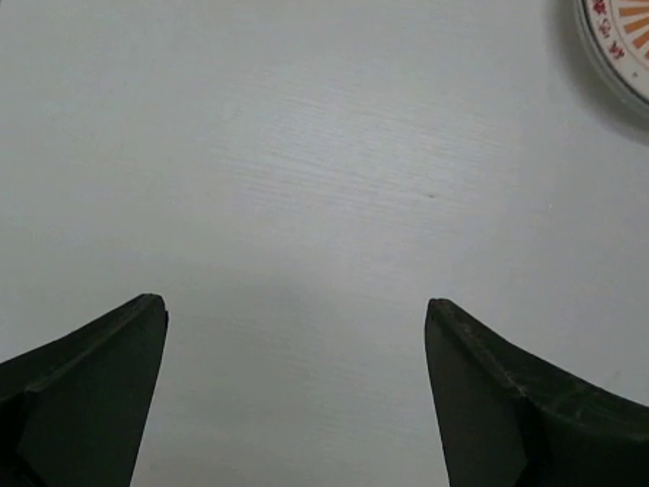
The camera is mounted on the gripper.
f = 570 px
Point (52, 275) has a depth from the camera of 353 millimeters.
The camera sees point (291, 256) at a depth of 366 millimeters.
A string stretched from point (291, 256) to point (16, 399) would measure 288 millimeters.
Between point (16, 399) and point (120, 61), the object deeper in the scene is point (120, 61).
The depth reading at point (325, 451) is 360 millimeters.
